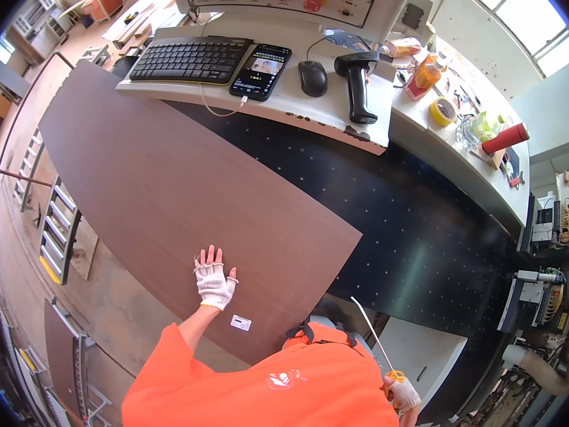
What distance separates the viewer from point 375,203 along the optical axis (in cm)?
70.1

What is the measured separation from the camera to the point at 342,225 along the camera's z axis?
67.1cm

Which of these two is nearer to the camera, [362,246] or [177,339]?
[177,339]

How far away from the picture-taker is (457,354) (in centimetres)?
66.7

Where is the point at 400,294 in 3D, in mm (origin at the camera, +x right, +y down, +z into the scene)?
(420, 293, 674)

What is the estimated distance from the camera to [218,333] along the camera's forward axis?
61.2cm

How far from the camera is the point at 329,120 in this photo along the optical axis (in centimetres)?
36.3

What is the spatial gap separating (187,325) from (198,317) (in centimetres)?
3.9

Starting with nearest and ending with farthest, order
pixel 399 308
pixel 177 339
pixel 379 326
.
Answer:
pixel 177 339 < pixel 399 308 < pixel 379 326

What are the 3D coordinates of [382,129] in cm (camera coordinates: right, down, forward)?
(19.2, -16.4, 37.7)

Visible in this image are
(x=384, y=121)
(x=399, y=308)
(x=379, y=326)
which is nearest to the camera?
(x=384, y=121)

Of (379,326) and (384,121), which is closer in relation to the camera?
(384,121)

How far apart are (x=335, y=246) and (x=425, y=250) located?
0.367 m

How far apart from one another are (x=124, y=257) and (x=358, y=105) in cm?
79.5

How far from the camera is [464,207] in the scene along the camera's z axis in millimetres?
729

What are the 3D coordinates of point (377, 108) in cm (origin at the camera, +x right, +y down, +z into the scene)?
(19.0, -21.5, 38.2)

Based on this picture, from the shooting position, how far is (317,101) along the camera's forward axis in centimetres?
37.2

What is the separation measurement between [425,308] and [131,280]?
6.227 feet

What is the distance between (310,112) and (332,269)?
0.472m

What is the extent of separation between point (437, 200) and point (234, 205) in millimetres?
763

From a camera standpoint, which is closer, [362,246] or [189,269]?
[189,269]

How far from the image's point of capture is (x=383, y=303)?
2.203 ft

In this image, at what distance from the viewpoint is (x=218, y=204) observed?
0.659m
